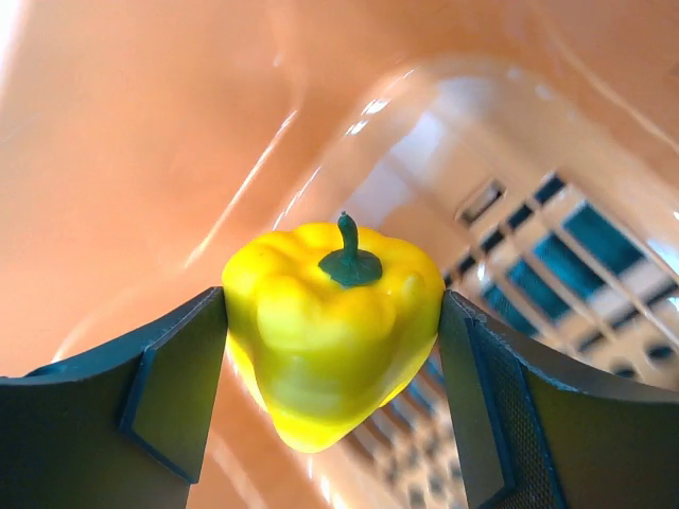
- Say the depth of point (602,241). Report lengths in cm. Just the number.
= 16.3
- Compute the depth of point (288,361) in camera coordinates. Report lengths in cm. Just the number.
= 11.9
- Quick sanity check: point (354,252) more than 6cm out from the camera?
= Yes.
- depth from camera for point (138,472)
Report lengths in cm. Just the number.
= 8.1
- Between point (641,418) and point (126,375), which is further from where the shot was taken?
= point (126,375)
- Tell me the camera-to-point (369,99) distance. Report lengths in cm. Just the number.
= 20.3
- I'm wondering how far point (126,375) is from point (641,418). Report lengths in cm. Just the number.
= 8.0
